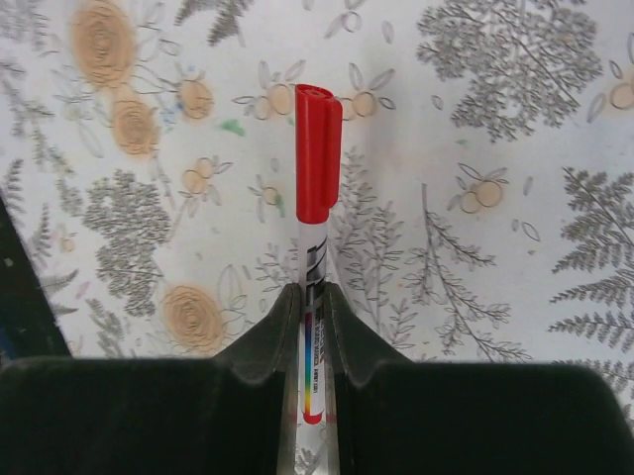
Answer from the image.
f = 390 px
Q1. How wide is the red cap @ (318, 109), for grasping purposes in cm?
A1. 1.3 centimeters

